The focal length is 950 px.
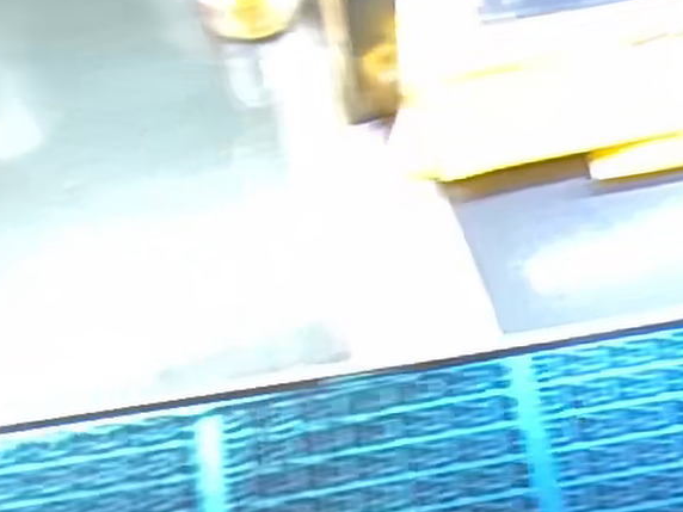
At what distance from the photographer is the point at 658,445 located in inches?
15.82

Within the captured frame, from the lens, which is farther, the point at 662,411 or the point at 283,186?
the point at 283,186

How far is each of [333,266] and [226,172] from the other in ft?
0.257

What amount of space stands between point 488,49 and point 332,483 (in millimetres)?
228

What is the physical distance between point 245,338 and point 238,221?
6.0 centimetres

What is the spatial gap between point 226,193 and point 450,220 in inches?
4.59

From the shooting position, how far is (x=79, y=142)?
529mm

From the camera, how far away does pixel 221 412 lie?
0.423 m

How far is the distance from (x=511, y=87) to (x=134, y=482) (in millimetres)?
258

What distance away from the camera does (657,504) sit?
1.279 ft

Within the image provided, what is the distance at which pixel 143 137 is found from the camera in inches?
20.48

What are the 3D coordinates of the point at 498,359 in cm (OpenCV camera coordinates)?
(7.2, 4.7, 42.5)

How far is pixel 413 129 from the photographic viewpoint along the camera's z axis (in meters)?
0.474

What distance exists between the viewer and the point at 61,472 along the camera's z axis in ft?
1.338

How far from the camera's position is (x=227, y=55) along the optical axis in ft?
1.741

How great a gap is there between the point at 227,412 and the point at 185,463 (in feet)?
0.093

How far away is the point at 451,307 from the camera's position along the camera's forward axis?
450 mm

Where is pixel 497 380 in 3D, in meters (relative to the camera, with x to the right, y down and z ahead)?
(0.070, 0.056, 0.420)

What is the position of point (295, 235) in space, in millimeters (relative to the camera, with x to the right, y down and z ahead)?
(-22, -10, 477)
